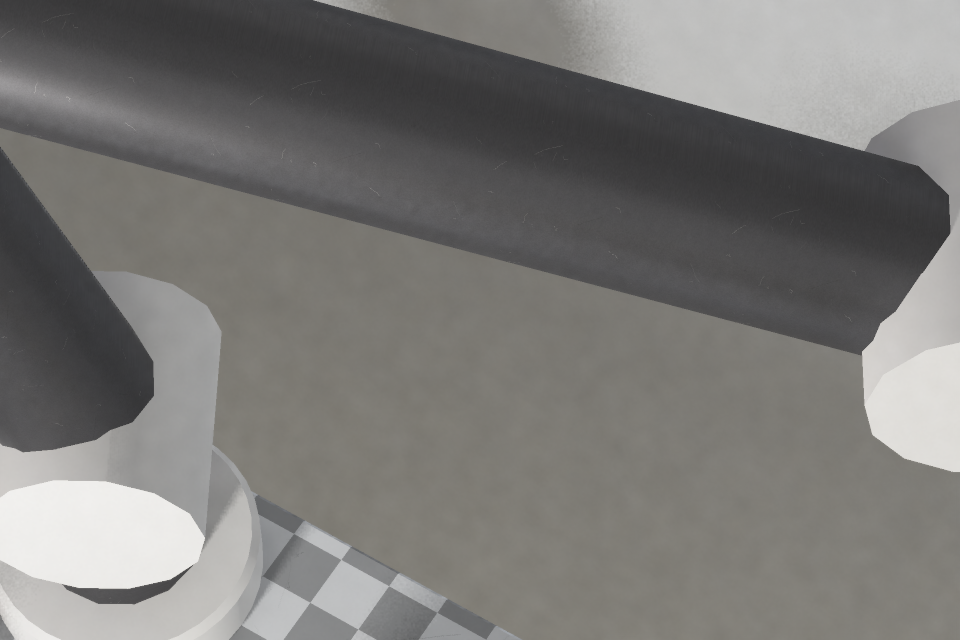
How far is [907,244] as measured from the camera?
1290 mm

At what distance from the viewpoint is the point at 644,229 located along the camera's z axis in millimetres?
1277

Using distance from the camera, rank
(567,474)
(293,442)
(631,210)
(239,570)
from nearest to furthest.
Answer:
(631,210) → (239,570) → (567,474) → (293,442)

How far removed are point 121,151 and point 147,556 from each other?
33.1 centimetres

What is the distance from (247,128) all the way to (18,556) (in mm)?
375

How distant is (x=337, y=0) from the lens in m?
1.935

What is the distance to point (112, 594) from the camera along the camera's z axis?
162.0cm

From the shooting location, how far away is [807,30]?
67.03 inches

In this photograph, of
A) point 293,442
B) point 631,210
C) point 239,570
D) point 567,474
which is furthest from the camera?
point 293,442

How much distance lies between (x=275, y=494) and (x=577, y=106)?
1283mm

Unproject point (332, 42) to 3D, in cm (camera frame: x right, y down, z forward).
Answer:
(-5.7, -10.8, 126.2)

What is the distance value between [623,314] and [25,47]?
0.836 metres

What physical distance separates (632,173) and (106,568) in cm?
41.4

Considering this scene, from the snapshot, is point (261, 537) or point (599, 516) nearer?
point (261, 537)

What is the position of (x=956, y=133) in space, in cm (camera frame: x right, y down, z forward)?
(19.3, -7.6, 131.7)

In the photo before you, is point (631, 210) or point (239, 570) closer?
point (631, 210)

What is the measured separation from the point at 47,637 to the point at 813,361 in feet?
1.786

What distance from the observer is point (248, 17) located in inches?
49.53

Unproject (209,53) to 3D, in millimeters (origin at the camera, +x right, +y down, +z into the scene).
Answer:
(-104, -102, 1249)

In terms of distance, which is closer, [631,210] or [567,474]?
[631,210]

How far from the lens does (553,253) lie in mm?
1286

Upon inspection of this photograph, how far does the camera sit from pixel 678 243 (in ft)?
4.199

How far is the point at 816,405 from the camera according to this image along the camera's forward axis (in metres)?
1.982
